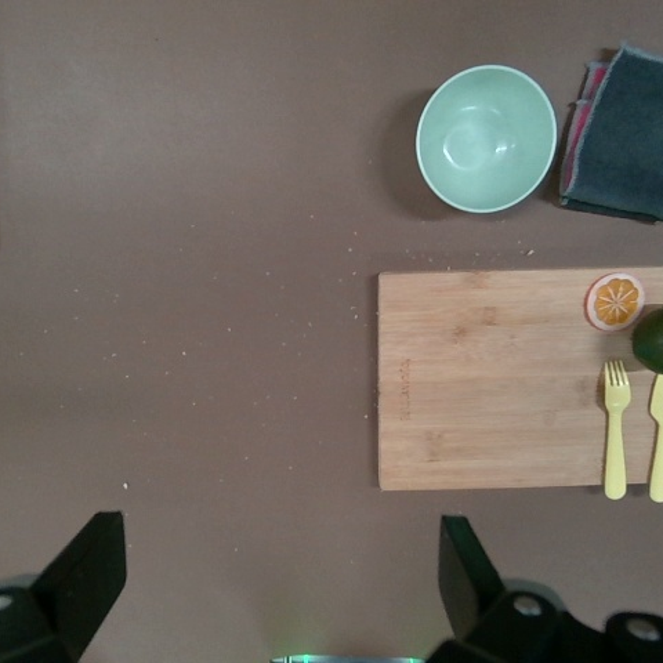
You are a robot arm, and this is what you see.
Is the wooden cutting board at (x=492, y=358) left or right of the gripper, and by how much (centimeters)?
right by 18.7 centimetres
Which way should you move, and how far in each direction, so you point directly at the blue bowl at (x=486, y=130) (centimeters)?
right by 16.5 centimetres, then up by 20.7 centimetres
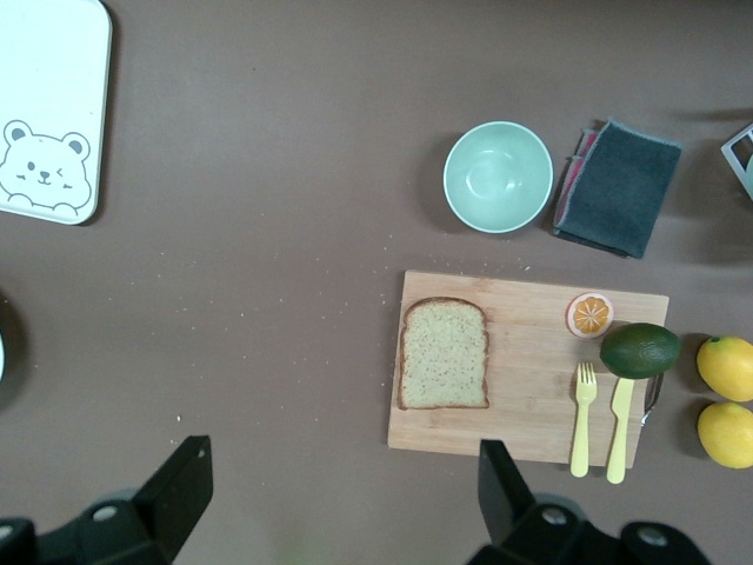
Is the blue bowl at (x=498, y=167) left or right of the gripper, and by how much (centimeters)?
right by 15.4 centimetres
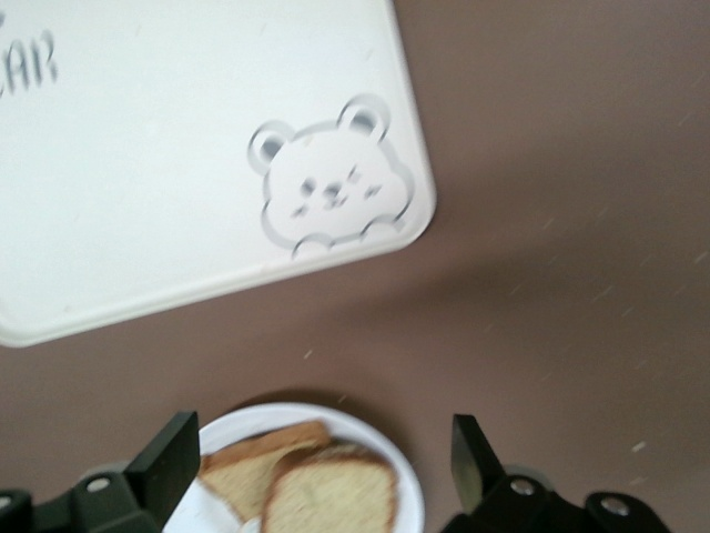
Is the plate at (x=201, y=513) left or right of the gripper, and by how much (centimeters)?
left by 12.5 centimetres
